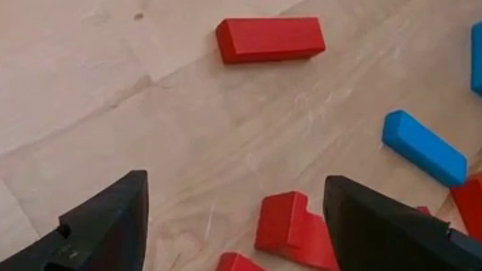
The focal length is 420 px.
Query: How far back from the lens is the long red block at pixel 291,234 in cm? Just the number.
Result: 22.4
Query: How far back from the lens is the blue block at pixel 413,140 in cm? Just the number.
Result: 30.7
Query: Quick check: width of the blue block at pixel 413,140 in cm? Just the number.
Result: 2.8
